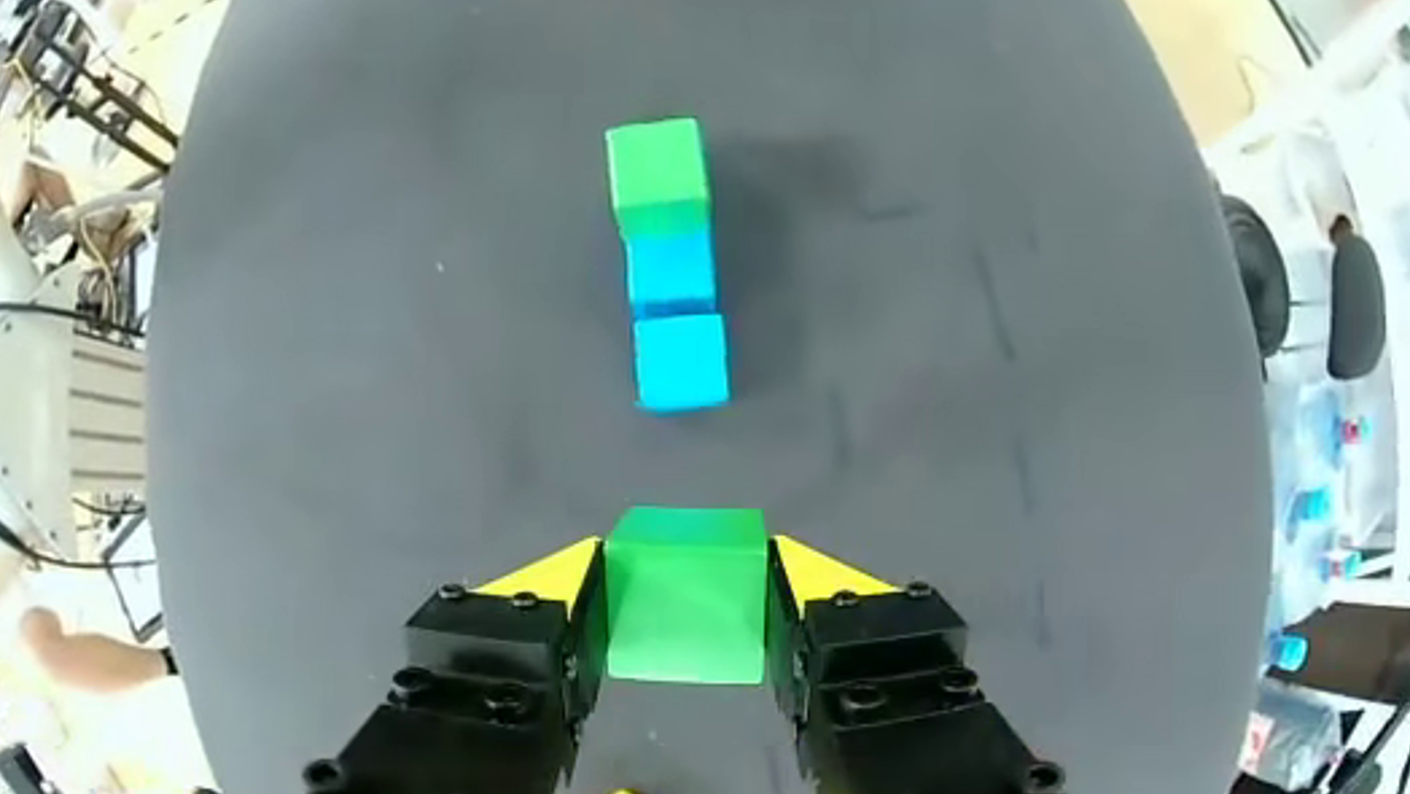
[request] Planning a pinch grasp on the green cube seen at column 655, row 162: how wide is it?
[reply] I'd put it at 3.0 centimetres.
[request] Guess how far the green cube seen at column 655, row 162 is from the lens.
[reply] 17.6 centimetres or so.
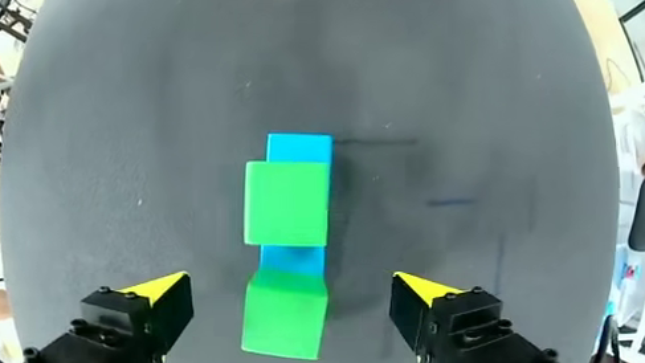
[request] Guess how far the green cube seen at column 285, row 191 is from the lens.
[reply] 9.9 centimetres or so.
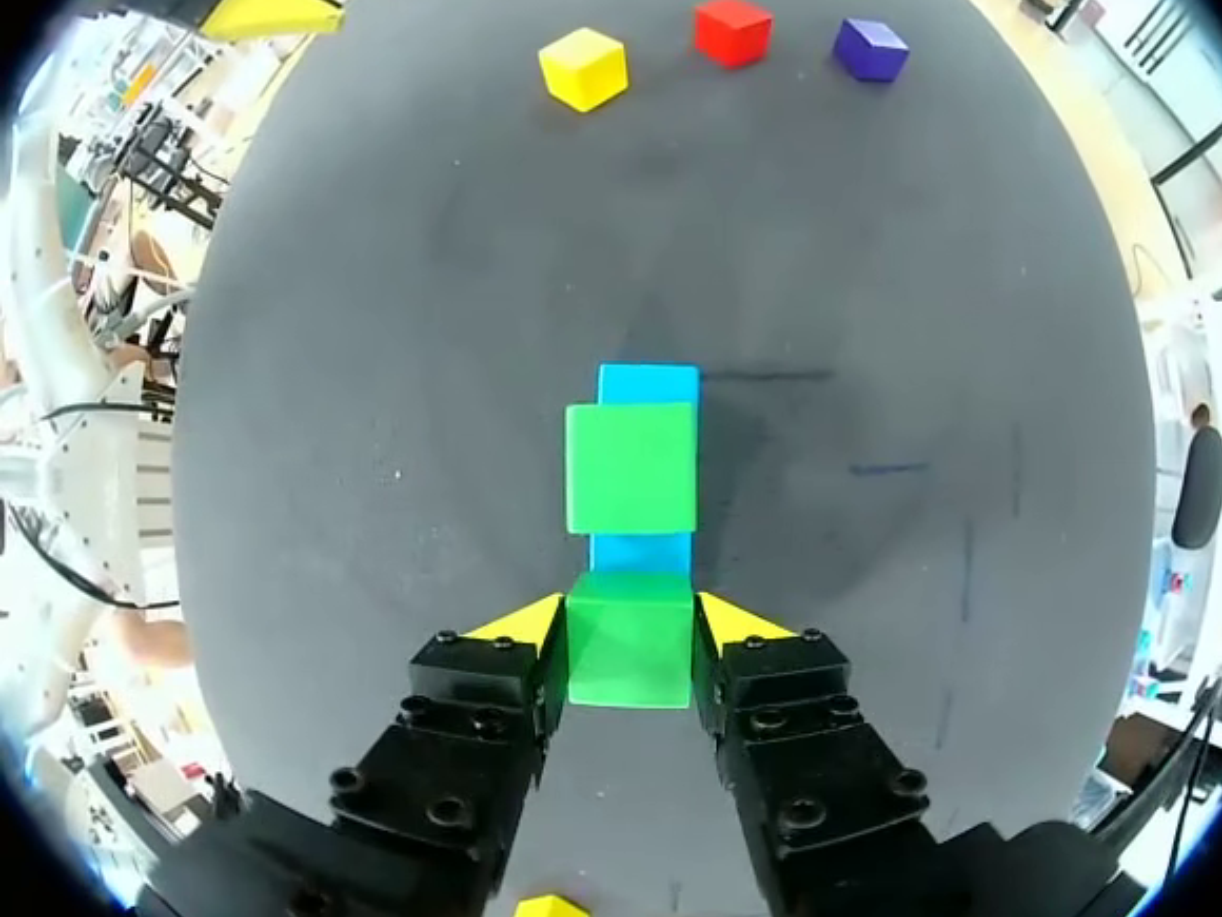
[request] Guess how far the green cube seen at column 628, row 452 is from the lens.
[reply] 10.1 centimetres or so.
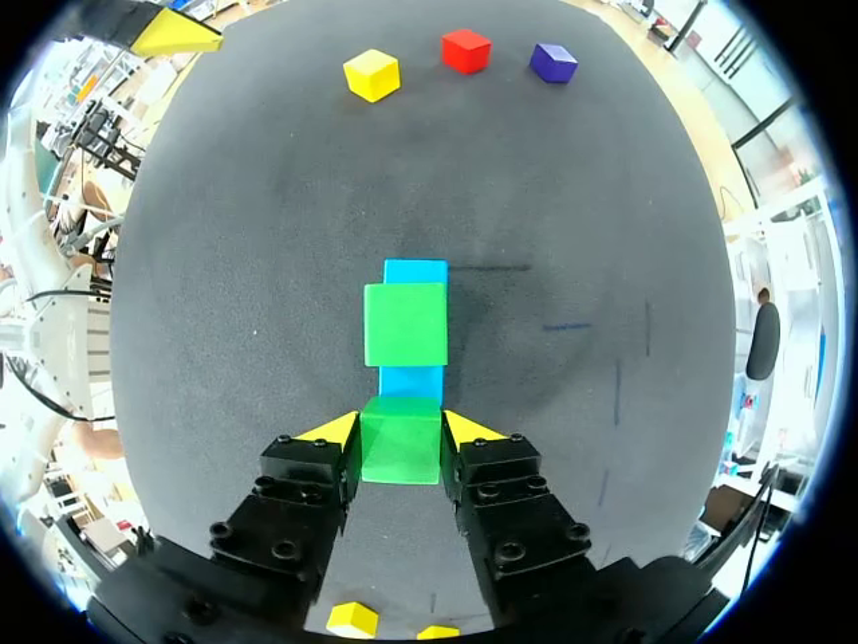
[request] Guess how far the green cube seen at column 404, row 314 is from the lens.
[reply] 10.1 centimetres or so.
